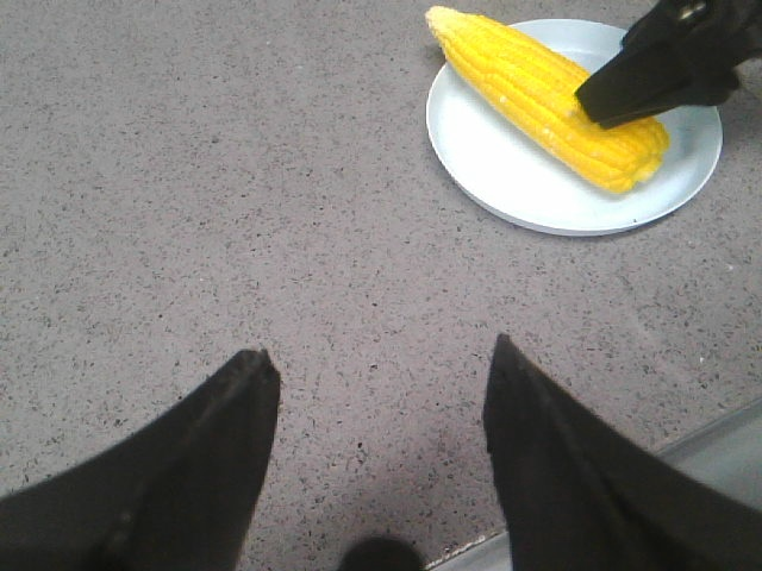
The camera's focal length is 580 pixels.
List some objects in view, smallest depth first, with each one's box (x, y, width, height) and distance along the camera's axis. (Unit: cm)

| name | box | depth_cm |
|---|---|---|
| yellow corn cob | [426, 6, 243, 187] | 36.0 |
| white plate | [426, 20, 297, 216] | 38.0 |

